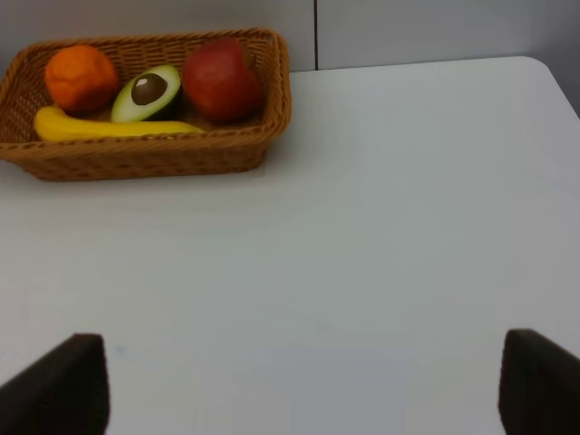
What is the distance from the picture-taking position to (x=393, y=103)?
0.613 meters

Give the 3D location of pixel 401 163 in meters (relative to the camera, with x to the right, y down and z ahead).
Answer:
(0.113, -0.057, 0.544)

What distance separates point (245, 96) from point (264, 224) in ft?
0.457

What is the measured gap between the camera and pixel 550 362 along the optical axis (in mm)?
100

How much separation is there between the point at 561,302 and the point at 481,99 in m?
0.272

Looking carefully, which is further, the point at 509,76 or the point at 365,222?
the point at 509,76

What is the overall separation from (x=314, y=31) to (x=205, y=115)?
172 mm

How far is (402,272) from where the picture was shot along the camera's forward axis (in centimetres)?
45.1

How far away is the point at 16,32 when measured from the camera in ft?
2.013

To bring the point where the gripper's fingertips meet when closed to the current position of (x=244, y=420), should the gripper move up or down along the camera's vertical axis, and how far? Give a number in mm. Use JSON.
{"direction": "down", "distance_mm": 105}

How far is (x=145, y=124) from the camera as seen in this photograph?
1.750 feet

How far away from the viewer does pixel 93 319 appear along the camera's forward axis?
17.13 inches

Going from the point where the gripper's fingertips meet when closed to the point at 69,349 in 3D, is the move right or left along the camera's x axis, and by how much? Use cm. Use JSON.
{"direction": "left", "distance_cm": 4.7}

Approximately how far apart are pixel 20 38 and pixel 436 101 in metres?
0.472

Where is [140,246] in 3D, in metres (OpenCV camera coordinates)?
(-0.131, 0.022, 0.486)

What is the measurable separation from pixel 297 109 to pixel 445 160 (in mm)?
176

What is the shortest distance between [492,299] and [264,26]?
389 millimetres

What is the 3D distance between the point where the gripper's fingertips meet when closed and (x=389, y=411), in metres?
0.277

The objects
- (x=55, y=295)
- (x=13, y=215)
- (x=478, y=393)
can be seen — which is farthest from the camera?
(x=13, y=215)

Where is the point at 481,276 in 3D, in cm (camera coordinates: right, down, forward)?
(15.6, 4.5, 44.4)

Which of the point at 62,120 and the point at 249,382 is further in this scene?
the point at 62,120

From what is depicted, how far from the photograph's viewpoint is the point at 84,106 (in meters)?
0.584

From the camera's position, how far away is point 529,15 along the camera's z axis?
62.6 centimetres

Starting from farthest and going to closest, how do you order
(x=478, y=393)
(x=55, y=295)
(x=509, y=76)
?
(x=509, y=76) → (x=55, y=295) → (x=478, y=393)

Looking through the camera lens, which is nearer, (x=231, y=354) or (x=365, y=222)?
(x=231, y=354)

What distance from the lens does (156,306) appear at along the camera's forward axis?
440mm

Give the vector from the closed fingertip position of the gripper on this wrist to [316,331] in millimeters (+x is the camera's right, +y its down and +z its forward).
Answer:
(17, 53, 297)
